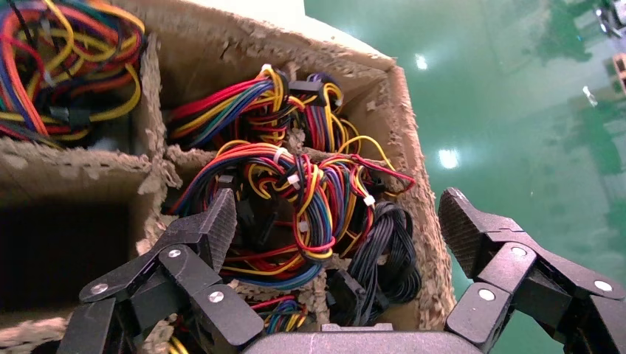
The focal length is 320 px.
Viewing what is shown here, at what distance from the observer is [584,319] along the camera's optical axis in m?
0.084

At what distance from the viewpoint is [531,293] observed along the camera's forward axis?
0.308 ft

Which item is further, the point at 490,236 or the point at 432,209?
the point at 432,209

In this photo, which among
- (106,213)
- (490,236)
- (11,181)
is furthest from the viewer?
(106,213)

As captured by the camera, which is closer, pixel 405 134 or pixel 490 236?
pixel 490 236

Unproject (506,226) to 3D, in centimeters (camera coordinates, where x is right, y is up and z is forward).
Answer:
(6.8, -1.6, 11.4)

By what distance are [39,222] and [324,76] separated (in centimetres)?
22.1

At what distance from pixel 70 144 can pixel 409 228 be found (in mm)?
226

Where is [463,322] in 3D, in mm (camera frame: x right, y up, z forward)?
(33, -31, 71)

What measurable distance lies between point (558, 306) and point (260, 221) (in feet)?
0.529

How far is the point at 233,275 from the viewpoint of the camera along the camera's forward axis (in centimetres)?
18.6

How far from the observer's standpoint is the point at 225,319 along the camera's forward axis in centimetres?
7.5

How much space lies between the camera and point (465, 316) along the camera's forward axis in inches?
2.86

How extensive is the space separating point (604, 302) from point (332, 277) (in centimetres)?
13.6

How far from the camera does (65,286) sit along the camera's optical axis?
0.704 ft

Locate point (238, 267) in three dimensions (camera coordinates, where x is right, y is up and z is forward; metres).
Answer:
(-0.046, -0.052, 0.192)

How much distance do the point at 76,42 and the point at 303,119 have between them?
13.2 cm

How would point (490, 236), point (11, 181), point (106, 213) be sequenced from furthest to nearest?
point (106, 213), point (11, 181), point (490, 236)

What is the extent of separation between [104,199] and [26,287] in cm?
7.6

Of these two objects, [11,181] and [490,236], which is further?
[11,181]

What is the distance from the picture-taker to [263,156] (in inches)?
6.93

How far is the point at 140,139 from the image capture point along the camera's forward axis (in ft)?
0.625

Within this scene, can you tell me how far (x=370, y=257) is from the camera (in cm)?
19.3
